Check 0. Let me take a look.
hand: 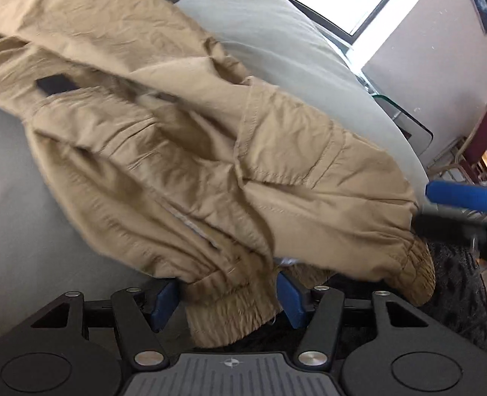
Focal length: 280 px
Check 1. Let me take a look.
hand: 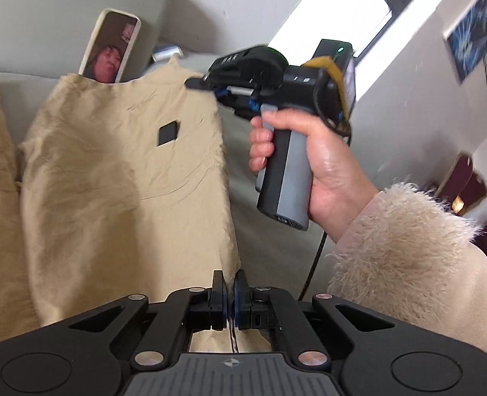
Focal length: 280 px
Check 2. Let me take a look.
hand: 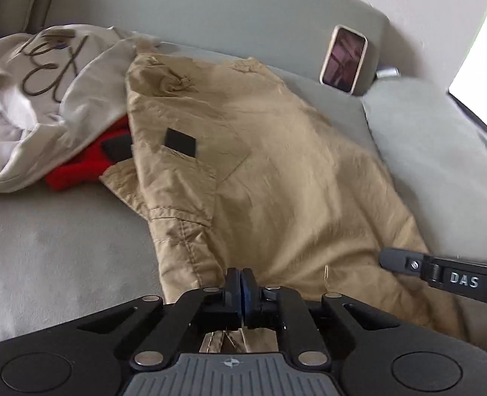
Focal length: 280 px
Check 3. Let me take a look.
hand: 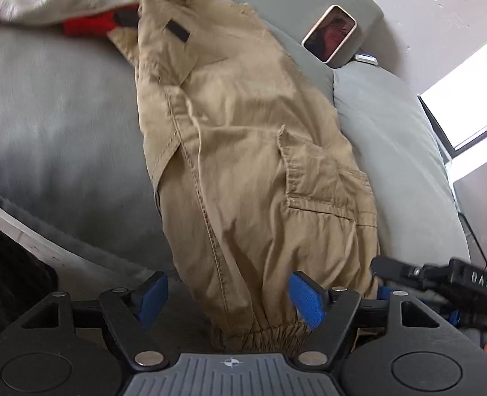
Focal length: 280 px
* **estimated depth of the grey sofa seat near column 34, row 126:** 5 in
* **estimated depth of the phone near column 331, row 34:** 23 in
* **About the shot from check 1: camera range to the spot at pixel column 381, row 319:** 3 in
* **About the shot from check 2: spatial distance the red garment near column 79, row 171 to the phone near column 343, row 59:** 26 in
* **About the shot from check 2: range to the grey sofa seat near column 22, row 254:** 6 in
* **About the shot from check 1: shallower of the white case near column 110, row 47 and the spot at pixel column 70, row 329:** the spot at pixel column 70, row 329
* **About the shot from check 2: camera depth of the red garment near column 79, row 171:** 8 in
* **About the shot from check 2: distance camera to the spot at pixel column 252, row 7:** 23 in
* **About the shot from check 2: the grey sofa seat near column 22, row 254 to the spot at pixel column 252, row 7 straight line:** 27 in
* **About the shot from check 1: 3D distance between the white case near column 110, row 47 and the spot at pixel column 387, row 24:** 40 in
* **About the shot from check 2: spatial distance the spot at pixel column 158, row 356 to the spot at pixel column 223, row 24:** 27 in
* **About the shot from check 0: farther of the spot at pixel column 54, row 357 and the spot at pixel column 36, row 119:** the spot at pixel column 36, row 119
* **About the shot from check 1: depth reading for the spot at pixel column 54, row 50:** 14 in
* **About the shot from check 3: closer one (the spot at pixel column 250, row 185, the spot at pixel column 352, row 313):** the spot at pixel column 352, row 313
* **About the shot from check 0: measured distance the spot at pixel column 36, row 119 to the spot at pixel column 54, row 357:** 5 in
